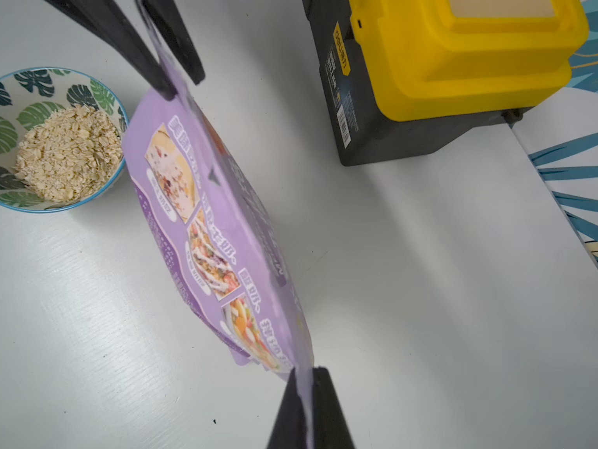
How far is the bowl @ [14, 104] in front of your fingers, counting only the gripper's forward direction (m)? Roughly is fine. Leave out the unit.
0.19
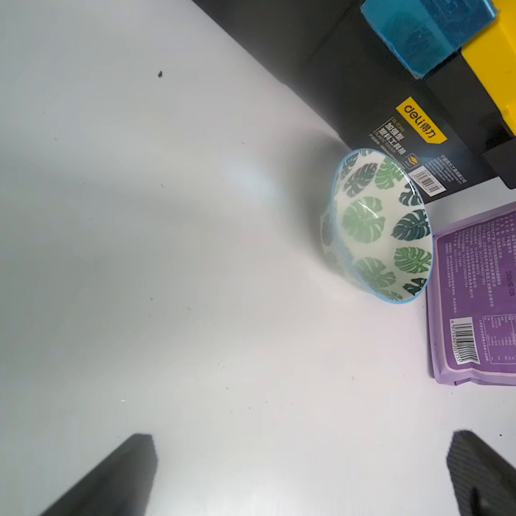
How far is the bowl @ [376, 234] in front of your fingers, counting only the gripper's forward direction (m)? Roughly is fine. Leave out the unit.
0.23
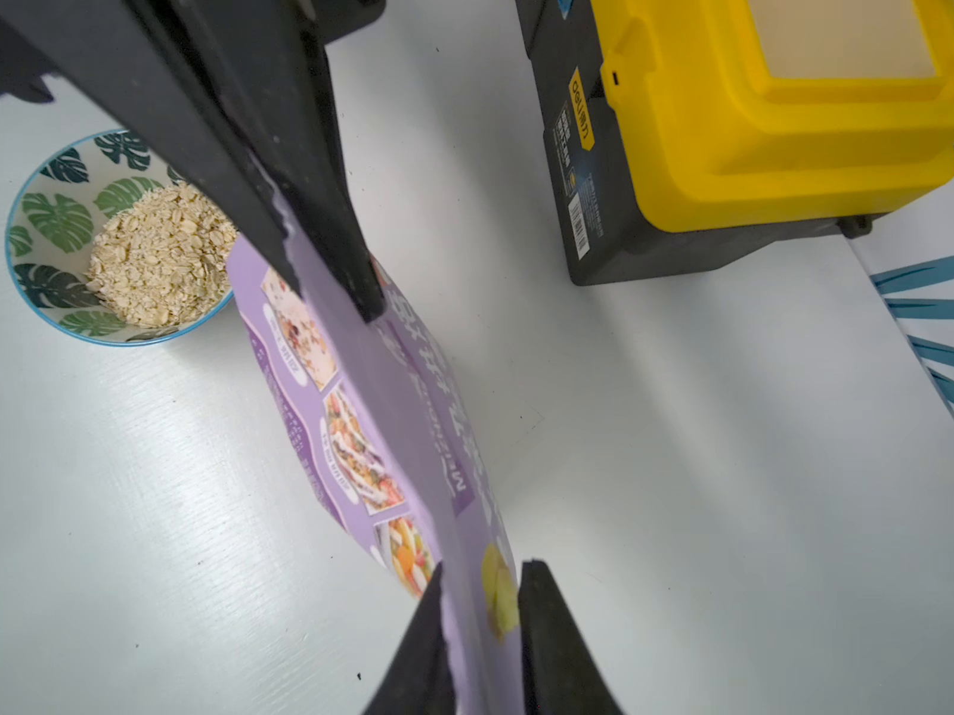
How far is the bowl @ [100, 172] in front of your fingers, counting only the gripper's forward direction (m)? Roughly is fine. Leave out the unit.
0.19
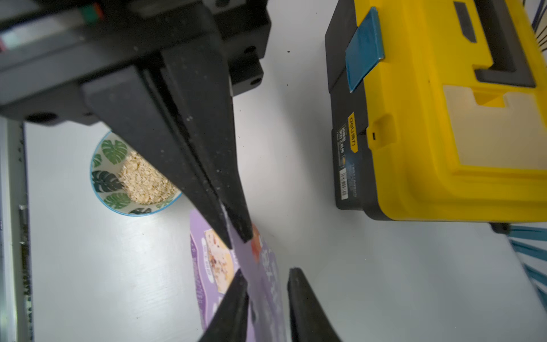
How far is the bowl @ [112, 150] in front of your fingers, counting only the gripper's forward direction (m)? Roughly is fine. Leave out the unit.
0.17
